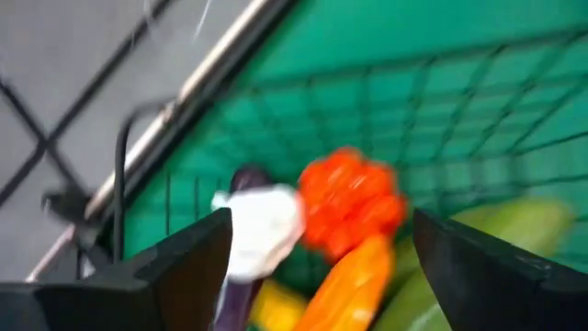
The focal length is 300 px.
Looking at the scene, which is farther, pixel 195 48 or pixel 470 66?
pixel 195 48

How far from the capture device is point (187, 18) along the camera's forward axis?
4.498 ft

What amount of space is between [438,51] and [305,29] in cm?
12.2

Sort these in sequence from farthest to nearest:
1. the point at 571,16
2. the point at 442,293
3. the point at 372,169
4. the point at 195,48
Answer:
the point at 195,48
the point at 571,16
the point at 372,169
the point at 442,293

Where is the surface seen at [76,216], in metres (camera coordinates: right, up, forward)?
(-0.218, -0.048, 0.292)

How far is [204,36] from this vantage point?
1336 millimetres

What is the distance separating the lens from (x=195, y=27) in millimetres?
1355

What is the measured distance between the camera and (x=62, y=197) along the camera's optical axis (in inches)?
11.73

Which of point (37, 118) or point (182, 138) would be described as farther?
point (37, 118)

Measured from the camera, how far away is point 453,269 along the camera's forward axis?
8.2cm

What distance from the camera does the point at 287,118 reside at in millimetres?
280

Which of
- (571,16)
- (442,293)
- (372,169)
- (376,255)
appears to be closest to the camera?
(442,293)

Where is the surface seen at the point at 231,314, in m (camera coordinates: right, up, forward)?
(-0.044, -0.099, 0.201)

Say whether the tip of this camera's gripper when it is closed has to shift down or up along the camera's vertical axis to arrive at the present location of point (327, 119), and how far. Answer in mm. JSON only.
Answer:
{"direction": "up", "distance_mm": 64}

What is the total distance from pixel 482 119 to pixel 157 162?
11.72 inches

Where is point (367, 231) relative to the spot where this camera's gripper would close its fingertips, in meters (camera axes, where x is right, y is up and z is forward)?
(0.037, -0.022, 0.086)

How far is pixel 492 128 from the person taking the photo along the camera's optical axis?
236 millimetres

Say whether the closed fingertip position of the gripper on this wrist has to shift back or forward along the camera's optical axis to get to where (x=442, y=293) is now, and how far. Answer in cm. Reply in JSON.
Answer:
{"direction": "back", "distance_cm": 2.2}

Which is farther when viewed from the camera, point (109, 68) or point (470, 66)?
point (109, 68)

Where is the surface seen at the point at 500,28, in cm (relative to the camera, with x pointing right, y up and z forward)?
(16.9, 11.6, 24.4)

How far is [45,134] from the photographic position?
151.5 centimetres

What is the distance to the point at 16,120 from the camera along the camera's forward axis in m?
1.58

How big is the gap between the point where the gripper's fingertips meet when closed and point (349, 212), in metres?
0.09

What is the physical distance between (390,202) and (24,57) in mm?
2211

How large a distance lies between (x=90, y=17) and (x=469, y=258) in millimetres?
2009

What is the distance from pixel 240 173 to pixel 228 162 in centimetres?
5.2

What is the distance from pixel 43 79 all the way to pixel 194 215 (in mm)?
1857
